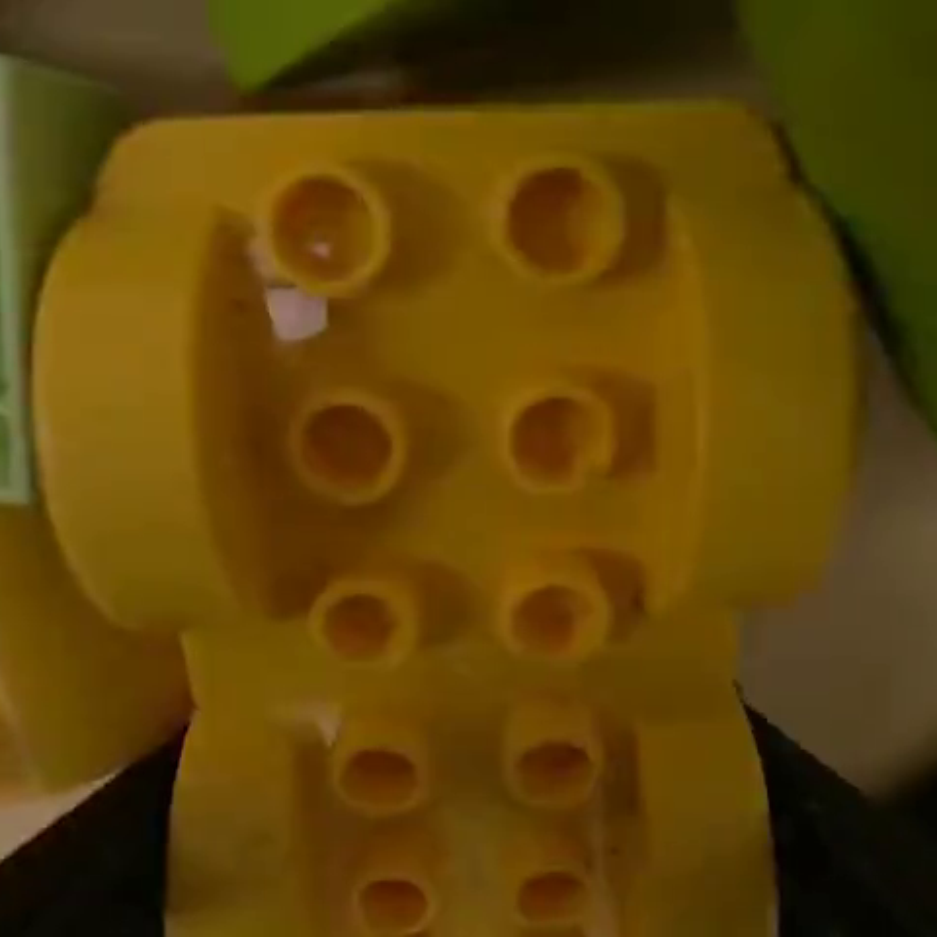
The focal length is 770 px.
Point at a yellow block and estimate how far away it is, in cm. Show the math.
Pixel: (440, 535)
Edges: (53, 520), (834, 520)
Span in the image = 834 - 53 = 781 px
Actual span ~ 5.7 cm
Depth = focal length * actual span / span in the image = 770 * 5.7 / 781 = 5.6 cm
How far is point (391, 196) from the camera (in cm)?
5.3
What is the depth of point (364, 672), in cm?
6.7
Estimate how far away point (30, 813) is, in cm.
10.1
